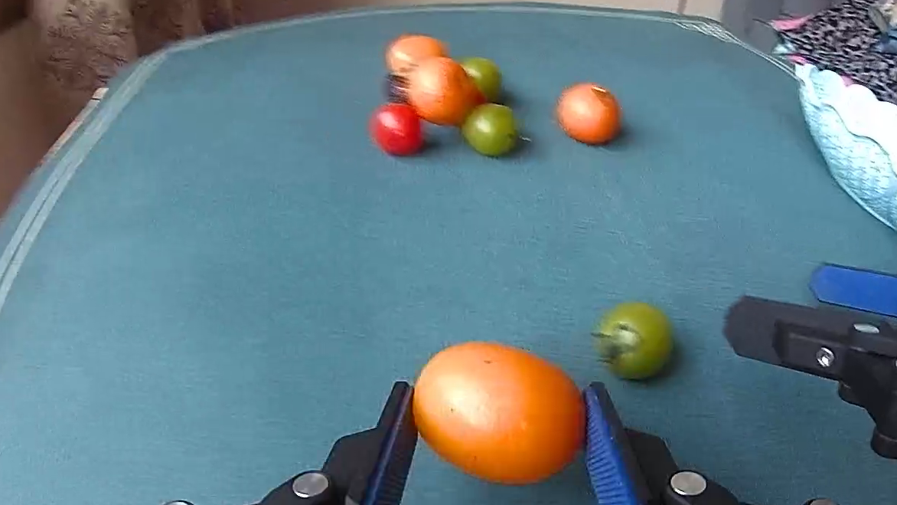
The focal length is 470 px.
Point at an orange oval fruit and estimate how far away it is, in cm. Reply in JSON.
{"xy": [502, 413], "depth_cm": 10.2}
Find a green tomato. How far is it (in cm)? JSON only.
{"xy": [634, 337], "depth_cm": 16.0}
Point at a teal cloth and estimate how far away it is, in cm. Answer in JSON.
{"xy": [209, 289], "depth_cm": 17.8}
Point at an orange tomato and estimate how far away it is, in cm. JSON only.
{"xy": [587, 113], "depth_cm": 26.7}
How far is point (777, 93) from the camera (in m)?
0.392
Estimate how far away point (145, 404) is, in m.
0.136
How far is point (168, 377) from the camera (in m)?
0.146
